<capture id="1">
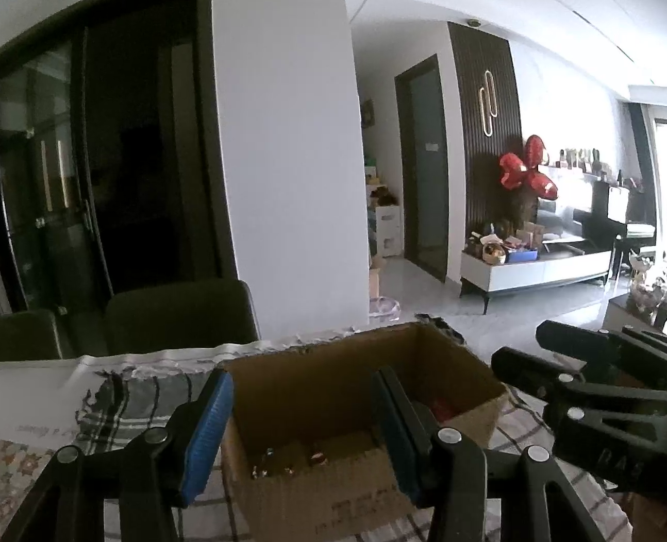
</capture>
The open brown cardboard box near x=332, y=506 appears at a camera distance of 19 centimetres.
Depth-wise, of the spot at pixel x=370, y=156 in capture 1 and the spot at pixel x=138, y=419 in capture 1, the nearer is the spot at pixel x=138, y=419 in capture 1.
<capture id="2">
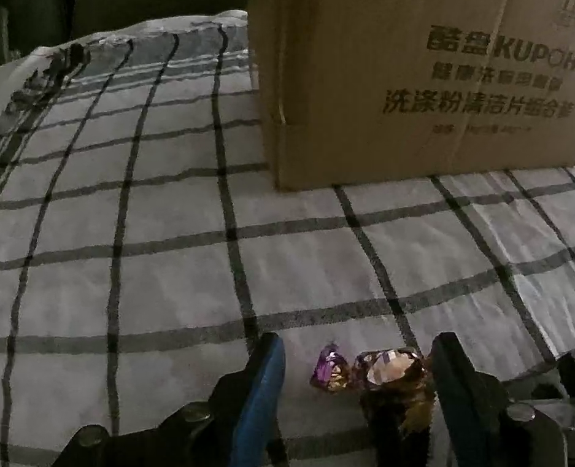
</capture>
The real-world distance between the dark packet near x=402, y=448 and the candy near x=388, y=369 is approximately 3 centimetres.
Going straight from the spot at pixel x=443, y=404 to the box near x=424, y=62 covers 14 centimetres.
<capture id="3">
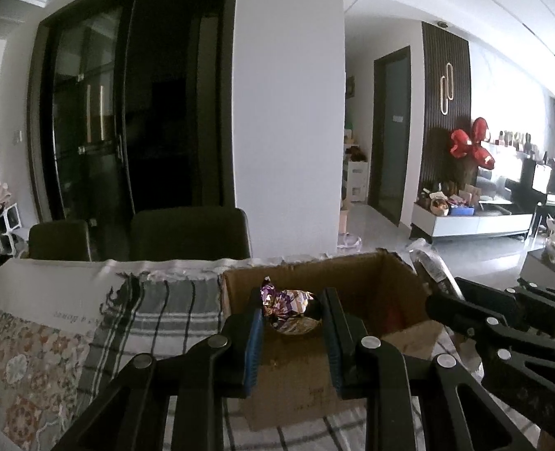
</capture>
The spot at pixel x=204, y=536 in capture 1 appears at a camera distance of 22 centimetres.
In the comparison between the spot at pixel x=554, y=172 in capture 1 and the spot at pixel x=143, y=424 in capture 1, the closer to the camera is the spot at pixel x=143, y=424 in capture 1.
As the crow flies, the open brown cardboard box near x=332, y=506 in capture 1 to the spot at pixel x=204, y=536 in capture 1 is 16 centimetres.
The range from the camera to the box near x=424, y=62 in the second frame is 15 centimetres.
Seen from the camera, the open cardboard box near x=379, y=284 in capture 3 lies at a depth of 36 centimetres.
